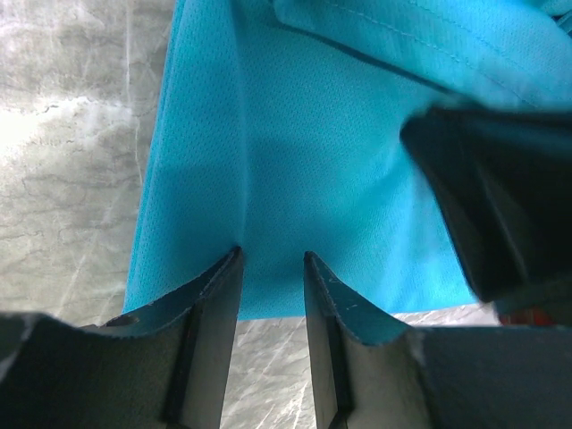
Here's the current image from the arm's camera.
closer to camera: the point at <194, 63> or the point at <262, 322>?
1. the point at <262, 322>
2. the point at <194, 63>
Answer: 2
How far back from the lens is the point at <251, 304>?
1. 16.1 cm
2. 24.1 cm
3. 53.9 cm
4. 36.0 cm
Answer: 1
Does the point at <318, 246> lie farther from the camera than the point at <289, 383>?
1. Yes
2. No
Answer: 2
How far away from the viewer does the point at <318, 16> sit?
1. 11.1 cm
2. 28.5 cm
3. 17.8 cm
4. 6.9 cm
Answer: 1
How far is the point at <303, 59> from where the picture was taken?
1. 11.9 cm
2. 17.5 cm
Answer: 1
